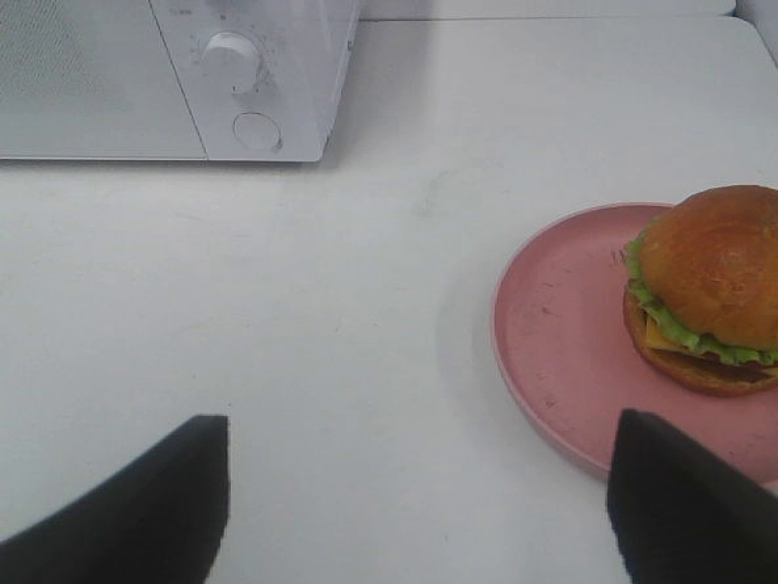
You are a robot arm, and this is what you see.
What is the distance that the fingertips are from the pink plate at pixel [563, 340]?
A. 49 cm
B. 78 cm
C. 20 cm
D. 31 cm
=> D.
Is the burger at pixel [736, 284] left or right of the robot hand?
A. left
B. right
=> B.
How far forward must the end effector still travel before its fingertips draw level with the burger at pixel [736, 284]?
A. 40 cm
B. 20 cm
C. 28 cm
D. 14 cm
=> B.
